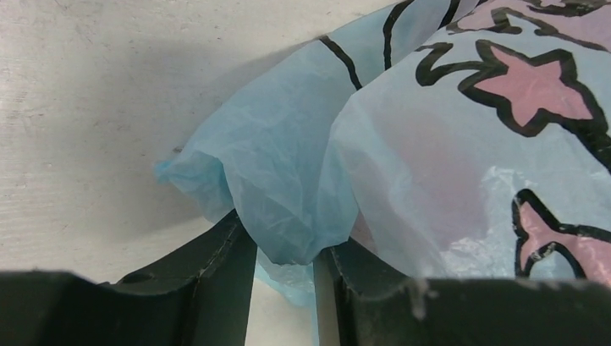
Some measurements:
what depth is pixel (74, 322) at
Approximately 35 millimeters.
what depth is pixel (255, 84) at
Approximately 126 millimeters.
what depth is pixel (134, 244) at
Approximately 142 millimeters.
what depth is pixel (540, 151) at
Approximately 95 millimeters.
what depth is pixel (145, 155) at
Approximately 125 millimeters.
